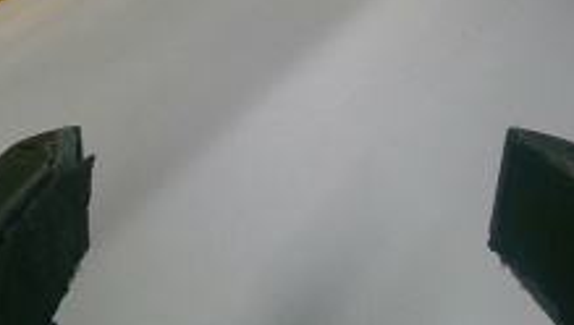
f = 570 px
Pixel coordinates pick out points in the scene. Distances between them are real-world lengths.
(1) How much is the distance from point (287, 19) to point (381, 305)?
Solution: 13.3 centimeters
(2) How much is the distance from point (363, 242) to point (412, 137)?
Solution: 5.2 centimeters
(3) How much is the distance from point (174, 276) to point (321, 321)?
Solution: 4.9 centimeters
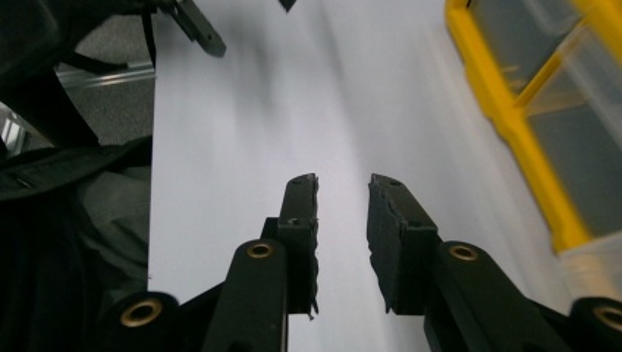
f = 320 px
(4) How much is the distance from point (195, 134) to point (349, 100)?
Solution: 14.8 centimeters
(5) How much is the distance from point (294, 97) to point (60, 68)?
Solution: 141.5 centimeters
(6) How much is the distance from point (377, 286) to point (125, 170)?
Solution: 34.7 centimeters
